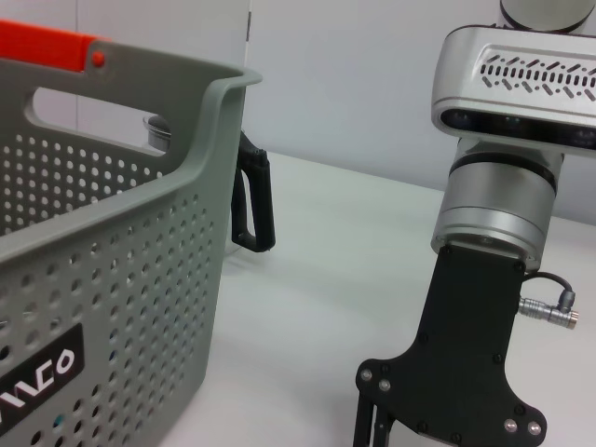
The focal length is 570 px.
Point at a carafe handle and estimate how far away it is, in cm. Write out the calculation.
Location: (256, 206)
Opposite edges: (250, 142), (254, 251)
Size in the image = √((254 − 250)² + (251 − 142)²) = 109 px
True size ≈ 9.8 cm
Depth = focal length × true size / size in the image = 570 × 9.8 / 109 = 51.2 cm
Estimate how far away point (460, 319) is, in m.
0.273
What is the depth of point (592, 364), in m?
0.447
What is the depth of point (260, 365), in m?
0.385
